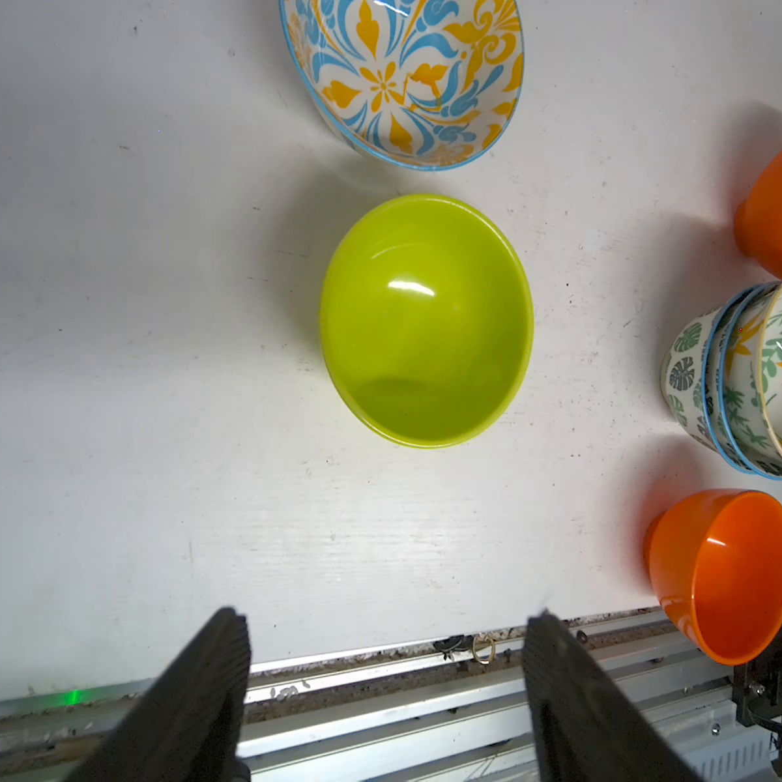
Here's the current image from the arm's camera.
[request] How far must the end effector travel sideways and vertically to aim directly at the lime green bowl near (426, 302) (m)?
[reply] right 0.020 meters / up 0.014 meters
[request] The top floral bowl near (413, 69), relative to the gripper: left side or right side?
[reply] right
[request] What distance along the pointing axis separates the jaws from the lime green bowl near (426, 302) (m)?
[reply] 0.180 meters
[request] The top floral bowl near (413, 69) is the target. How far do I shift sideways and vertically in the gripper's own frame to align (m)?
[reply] right 0.012 meters / up 0.125 meters
